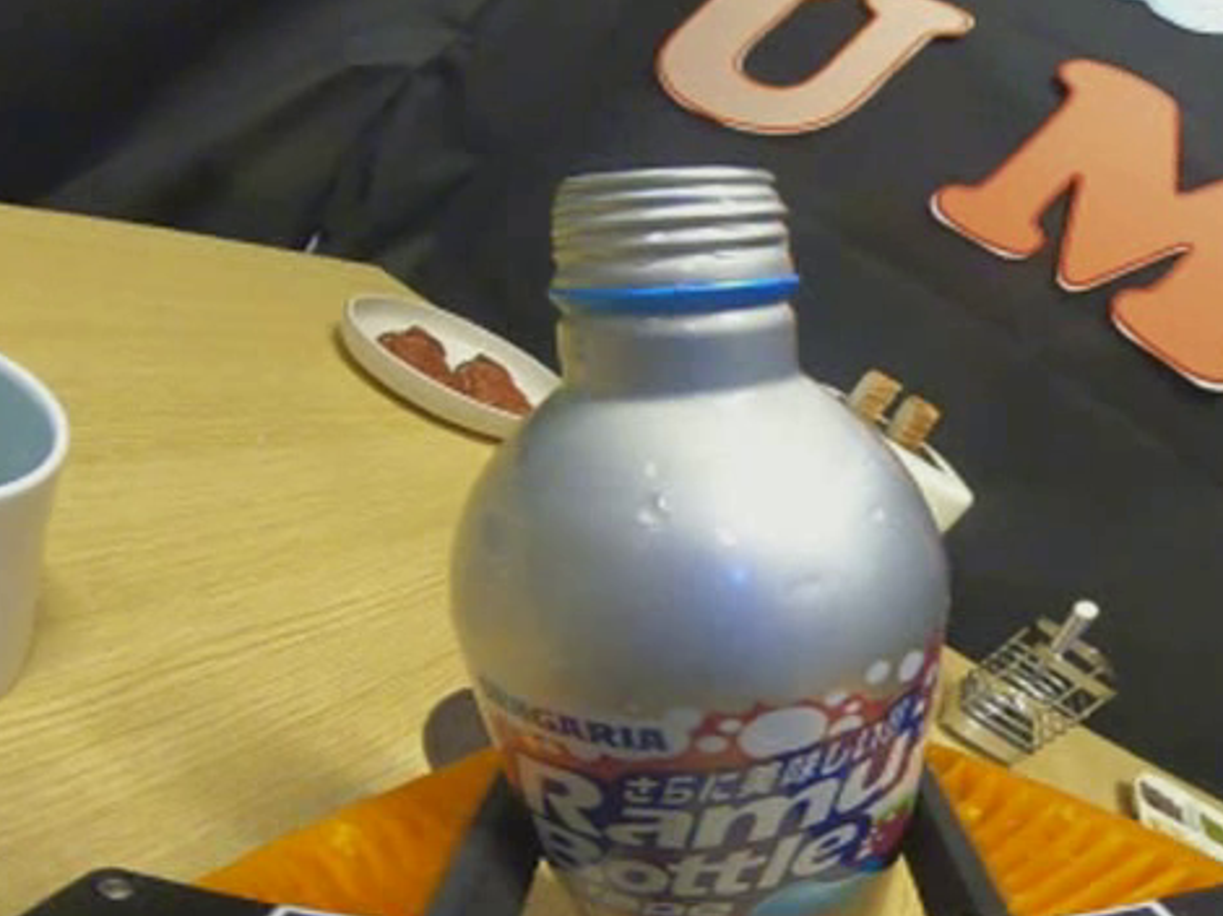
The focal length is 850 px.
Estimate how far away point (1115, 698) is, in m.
0.770
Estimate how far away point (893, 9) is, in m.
0.754
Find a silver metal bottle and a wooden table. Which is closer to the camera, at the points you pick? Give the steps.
Silver metal bottle: pixel (696, 581), depth ~ 9.1 cm
Wooden table: pixel (232, 581), depth ~ 27.4 cm
Compare the depths: 9.1 < 27.4
Closer to the camera: silver metal bottle
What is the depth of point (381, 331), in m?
0.599
